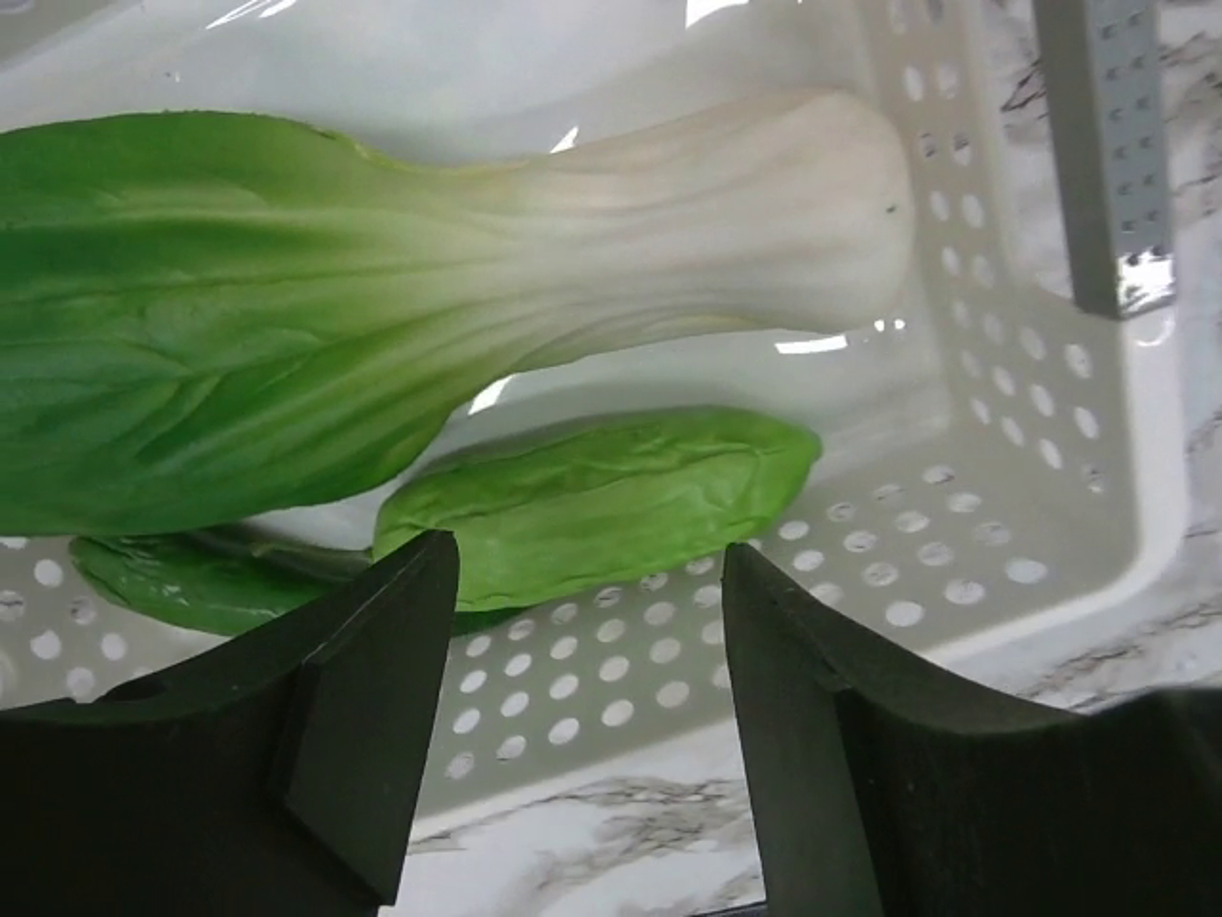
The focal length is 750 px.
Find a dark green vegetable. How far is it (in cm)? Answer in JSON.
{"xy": [562, 511], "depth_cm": 19.4}
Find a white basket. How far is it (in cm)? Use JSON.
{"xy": [995, 495], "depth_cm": 20.0}
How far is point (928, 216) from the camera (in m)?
0.204
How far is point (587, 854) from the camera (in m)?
0.312
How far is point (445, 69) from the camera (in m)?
0.188
